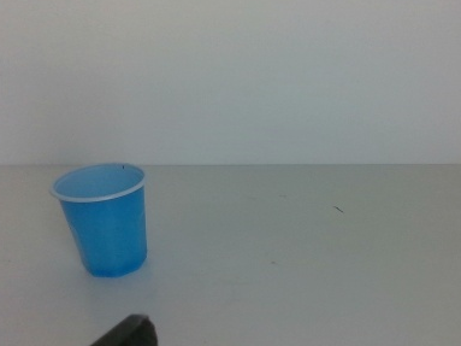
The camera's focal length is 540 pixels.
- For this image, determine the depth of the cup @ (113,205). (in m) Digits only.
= 0.405
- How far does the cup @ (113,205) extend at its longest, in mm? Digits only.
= 91
